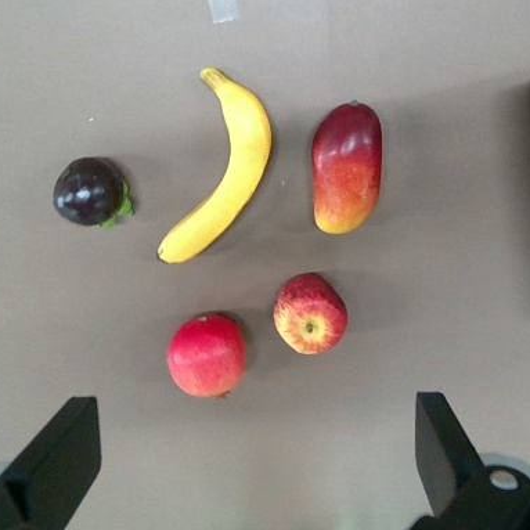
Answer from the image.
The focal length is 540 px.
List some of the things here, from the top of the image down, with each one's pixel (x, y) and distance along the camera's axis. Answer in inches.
1. yellow banana: [248, 125], 18.7 in
2. red apple: [346, 147], 18.1 in
3. purple eggplant: [93, 191], 18.6 in
4. red apple: [310, 316], 19.7 in
5. red apple: [206, 354], 20.0 in

